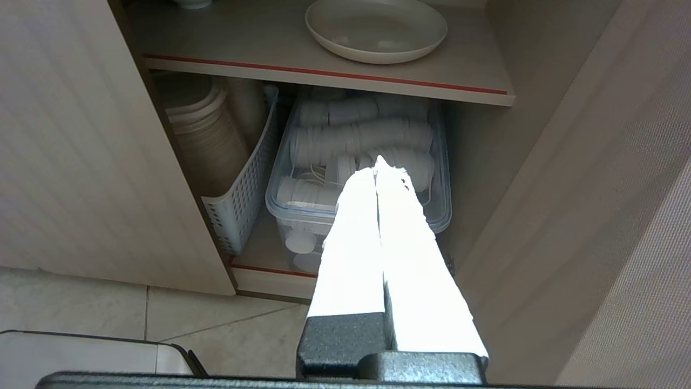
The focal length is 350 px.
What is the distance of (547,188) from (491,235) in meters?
0.14

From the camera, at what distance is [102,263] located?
25.97 inches

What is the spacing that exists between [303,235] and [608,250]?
45.9 centimetres

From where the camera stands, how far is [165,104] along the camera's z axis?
0.52 metres

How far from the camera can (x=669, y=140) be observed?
0.20m

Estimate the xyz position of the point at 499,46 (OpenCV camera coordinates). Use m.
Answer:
(0.216, -0.213, 0.488)

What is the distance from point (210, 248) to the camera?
1.857ft

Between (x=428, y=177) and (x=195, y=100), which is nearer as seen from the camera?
(x=195, y=100)

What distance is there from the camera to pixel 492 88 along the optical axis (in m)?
0.43

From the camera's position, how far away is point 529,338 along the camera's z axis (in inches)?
13.78

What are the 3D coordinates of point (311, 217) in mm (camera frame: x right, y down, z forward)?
(-55, 32, 545)

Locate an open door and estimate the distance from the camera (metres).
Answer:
(594, 215), 0.263 metres

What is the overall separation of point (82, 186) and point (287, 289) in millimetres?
398

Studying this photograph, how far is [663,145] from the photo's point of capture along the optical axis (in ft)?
0.68

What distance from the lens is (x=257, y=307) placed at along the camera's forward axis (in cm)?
75.2

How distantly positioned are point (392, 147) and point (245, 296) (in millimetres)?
454

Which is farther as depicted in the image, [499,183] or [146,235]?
[146,235]

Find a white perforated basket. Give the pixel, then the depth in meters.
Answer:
[243, 183], 0.642 meters

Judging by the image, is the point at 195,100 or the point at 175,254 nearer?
the point at 195,100
